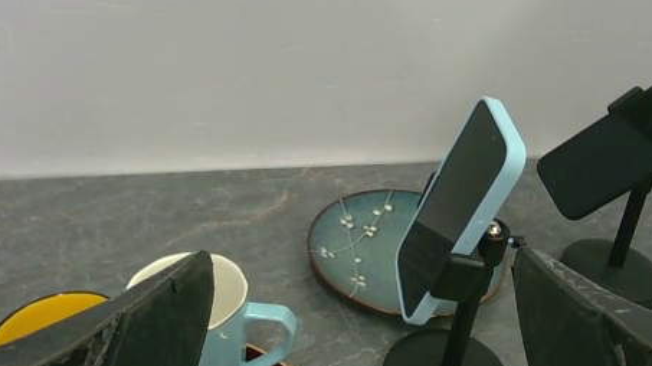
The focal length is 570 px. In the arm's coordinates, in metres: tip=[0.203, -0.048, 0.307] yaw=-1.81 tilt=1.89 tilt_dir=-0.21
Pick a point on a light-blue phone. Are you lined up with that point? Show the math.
Light-blue phone: at (478, 176)
Spot straight below the gripper: below the picture
Offset right in the picture ≈ 0.075 m
Offset up in the picture ≈ 0.176 m
Picture right, in the arm's axes = (cos(yaw), sin(yaw)) = (cos(-1.81), sin(-1.81)) = (-0.237, -0.972)
Picture up, in the arm's axes = (-sin(yaw), cos(yaw)) = (0.972, -0.237)
Move = offset right × picture right + offset up × picture up = 0.075 × (-0.237, -0.972) + 0.176 × (0.972, -0.237) = (0.153, -0.115) m
Target = tip + move = (0.203, -0.048) + (0.153, -0.115) = (0.356, -0.163) m
Distance to move = √(0.153² + (-0.115)²) = 0.191 m
Lined up (within 0.02 m)? 0.191 ≥ 0.02, so no
